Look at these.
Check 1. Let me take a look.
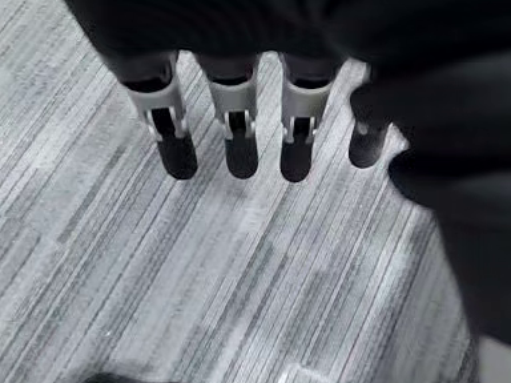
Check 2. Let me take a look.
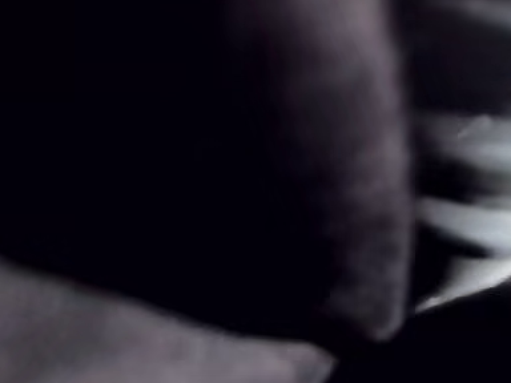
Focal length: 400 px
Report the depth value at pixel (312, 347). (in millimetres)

~88 millimetres

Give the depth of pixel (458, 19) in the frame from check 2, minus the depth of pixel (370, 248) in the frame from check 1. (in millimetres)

-471 millimetres

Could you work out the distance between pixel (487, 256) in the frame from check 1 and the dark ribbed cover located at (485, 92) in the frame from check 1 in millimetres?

~28 millimetres

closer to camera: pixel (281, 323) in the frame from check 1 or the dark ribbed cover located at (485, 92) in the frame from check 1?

the dark ribbed cover located at (485, 92) in the frame from check 1

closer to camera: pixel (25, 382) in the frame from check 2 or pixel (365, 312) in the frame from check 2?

pixel (25, 382) in the frame from check 2

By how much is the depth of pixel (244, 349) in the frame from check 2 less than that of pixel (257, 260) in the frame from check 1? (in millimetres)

455 millimetres

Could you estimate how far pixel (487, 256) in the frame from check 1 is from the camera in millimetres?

~67 millimetres

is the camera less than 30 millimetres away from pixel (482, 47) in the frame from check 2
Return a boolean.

false

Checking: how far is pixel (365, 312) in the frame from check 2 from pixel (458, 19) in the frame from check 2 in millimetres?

~62 millimetres

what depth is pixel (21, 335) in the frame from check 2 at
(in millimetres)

~68 millimetres

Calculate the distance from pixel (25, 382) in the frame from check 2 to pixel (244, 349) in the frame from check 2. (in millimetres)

~39 millimetres

